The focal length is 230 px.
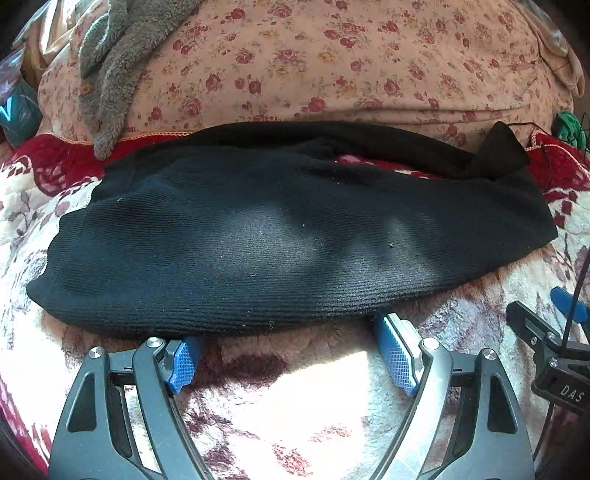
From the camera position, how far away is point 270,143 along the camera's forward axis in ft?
0.76

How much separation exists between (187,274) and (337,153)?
0.639 feet

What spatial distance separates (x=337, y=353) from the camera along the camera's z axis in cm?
9.4

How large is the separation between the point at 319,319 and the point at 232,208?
0.09 m

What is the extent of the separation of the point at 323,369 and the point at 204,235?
95 millimetres

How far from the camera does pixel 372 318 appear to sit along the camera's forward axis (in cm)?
10.0

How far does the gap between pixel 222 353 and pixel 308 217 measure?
88 millimetres

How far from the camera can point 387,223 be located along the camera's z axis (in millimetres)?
127

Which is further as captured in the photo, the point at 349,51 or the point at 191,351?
the point at 349,51

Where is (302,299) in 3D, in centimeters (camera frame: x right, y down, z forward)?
(0.5, 2.5, 9.7)

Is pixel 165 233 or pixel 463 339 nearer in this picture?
pixel 463 339

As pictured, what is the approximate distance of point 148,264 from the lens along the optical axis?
10.5 cm

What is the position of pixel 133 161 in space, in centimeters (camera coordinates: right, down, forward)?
(-19.4, -9.8, 21.6)

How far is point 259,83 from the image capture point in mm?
262

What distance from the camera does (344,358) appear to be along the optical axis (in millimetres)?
92

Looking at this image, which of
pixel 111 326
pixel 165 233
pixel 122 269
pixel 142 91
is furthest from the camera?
pixel 142 91

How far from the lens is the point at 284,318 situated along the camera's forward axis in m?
0.09

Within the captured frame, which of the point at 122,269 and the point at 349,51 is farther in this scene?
the point at 349,51

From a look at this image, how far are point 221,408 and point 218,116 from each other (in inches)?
13.35

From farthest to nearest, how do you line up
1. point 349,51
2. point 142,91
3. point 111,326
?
point 142,91
point 349,51
point 111,326

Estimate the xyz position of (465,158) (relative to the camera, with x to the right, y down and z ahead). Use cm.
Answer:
(23.0, -11.0, 22.1)

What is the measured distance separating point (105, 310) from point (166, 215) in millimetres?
72

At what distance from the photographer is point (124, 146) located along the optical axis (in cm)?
28.6
